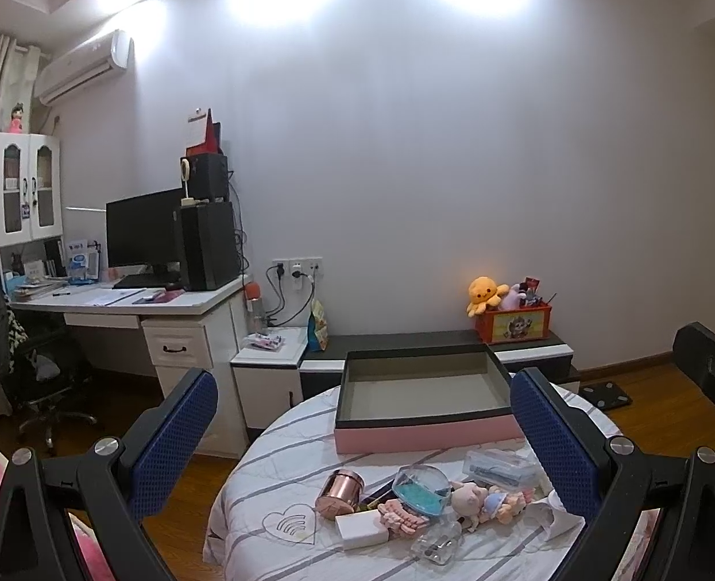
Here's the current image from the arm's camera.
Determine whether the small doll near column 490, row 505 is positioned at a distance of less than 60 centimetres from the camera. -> yes
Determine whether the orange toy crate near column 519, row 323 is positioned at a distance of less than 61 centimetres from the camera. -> no
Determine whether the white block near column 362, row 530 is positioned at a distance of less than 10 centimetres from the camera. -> no
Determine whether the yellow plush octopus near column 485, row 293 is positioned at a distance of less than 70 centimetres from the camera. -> no
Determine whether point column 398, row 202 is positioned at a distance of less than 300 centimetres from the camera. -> yes
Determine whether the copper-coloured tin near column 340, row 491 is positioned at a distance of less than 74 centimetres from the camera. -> yes
